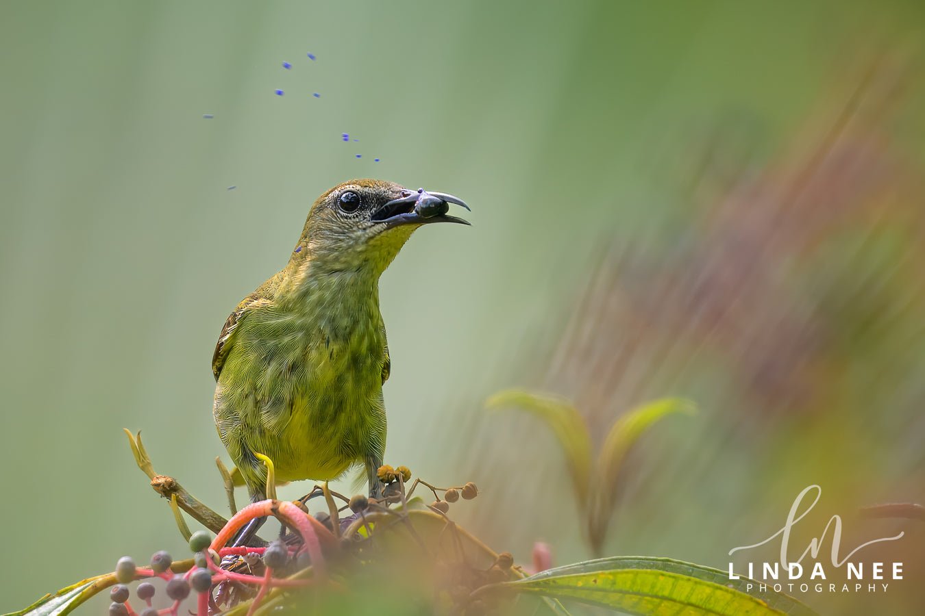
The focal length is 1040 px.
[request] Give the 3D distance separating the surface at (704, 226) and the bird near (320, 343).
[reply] about 0.097 m
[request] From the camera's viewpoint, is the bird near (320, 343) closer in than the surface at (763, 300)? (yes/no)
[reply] no
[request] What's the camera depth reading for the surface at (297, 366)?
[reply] about 0.252 m
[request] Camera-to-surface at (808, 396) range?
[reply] about 0.189 m
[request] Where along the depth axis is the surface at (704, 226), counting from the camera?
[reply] about 0.210 m
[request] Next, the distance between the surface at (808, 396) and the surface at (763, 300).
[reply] about 0.020 m
